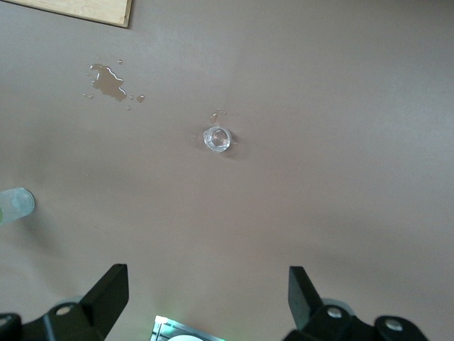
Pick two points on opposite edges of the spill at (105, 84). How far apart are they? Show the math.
True size ≈ 4.8 cm
Endpoints: (101, 91), (114, 73)
Size in the image = √((114 − 101)² + (91 − 73)²) = 22 px
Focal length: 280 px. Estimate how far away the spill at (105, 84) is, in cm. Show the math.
Distance from the camera = focal length × true size ÷ size in the image = 280 × 4.8 ÷ 22 = 61.1 cm
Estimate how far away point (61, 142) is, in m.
0.632
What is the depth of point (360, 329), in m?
0.101
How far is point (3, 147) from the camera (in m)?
0.656
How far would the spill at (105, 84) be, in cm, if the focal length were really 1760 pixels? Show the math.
Distance from the camera = focal length × true size ÷ size in the image = 1760 × 4.8 ÷ 22 = 384.0 cm
